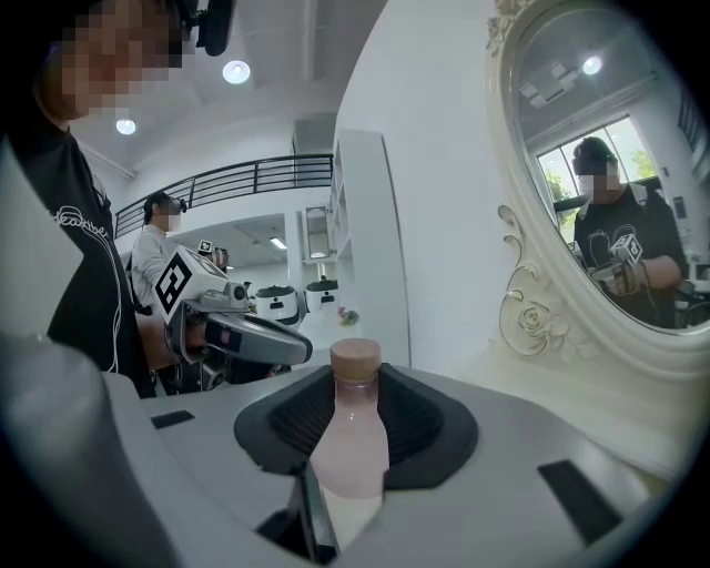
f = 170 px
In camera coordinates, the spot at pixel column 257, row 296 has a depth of 188 cm.
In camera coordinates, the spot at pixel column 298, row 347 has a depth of 15 cm.
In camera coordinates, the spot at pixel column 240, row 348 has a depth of 13 cm.
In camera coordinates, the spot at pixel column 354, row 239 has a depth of 76 cm.
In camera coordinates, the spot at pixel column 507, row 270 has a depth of 30 cm.
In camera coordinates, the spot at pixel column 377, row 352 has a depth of 10 cm.
